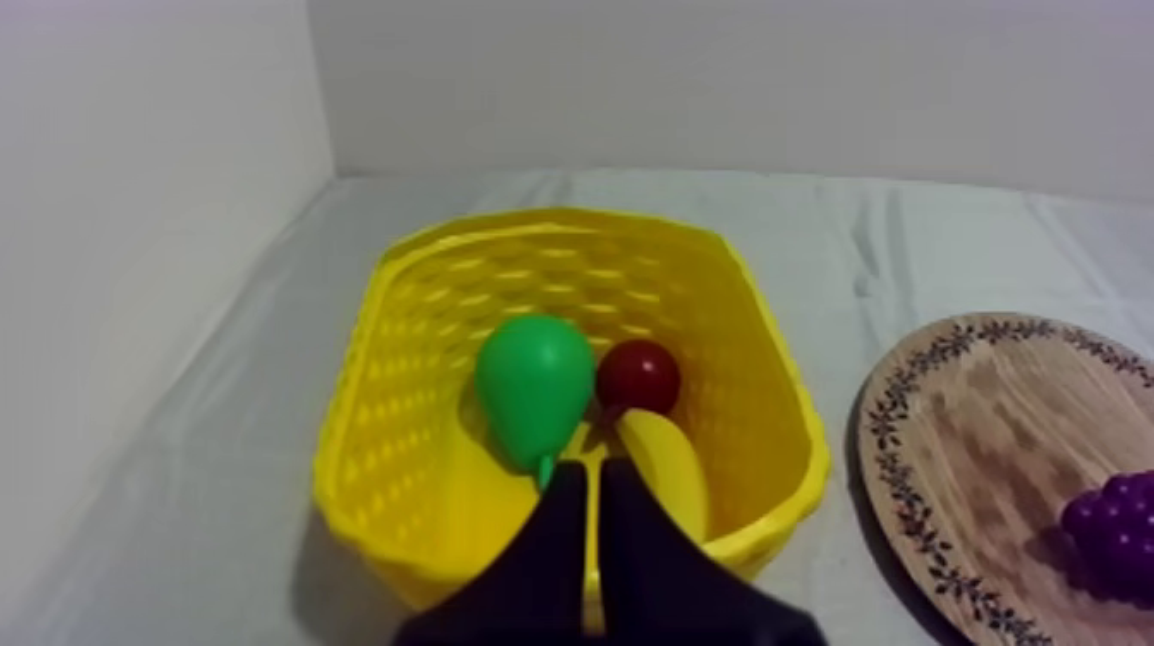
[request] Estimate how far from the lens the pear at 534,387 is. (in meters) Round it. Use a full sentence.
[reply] Seen from the camera, the pear at 534,387 lies at a depth of 0.34 m.
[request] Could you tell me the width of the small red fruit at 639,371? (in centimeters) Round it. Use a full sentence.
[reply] To fit around the small red fruit at 639,371, the fingers should spread 5 cm.
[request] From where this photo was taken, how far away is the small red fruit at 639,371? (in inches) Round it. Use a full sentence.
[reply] Measured from the camera, the small red fruit at 639,371 is 14 in away.
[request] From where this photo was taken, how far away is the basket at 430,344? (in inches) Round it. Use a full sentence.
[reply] In camera coordinates, the basket at 430,344 has a depth of 15 in.
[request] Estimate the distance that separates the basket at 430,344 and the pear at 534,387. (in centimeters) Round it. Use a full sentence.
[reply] A straight line from the basket at 430,344 to the pear at 534,387 would be 8 cm long.
